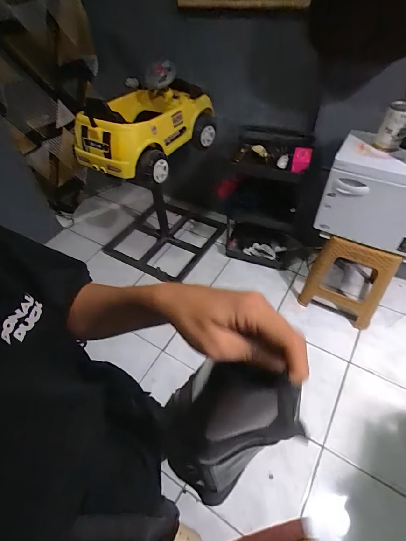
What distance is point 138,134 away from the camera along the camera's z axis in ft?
3.75

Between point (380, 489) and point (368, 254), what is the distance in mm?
868

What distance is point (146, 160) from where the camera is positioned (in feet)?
3.86

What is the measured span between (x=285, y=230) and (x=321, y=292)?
37.8 cm

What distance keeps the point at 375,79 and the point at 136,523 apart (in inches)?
60.90

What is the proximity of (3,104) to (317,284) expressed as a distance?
1.86 meters

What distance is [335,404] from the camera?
1199mm

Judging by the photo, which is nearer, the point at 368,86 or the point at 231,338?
the point at 231,338

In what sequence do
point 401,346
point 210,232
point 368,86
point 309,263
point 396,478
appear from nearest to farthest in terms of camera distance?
point 396,478 < point 368,86 < point 401,346 < point 309,263 < point 210,232

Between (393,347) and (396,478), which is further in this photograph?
(393,347)

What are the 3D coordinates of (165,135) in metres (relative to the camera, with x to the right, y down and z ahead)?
(-0.154, -0.562, 1.181)

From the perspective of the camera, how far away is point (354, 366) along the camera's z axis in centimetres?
133.1

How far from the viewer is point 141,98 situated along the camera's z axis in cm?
142.7

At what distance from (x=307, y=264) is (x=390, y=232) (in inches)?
26.04

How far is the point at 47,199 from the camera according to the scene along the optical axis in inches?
81.18

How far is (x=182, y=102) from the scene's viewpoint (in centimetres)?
126.8

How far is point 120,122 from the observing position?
1097 mm

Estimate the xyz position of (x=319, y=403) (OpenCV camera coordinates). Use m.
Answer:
(0.487, 0.554, 1.189)

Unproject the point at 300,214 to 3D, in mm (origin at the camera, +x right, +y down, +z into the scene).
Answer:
(508, -294, 1490)

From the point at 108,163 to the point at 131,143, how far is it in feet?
0.42

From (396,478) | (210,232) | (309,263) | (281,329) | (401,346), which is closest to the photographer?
(281,329)

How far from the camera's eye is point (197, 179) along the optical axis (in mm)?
1783

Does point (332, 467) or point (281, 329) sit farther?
point (332, 467)
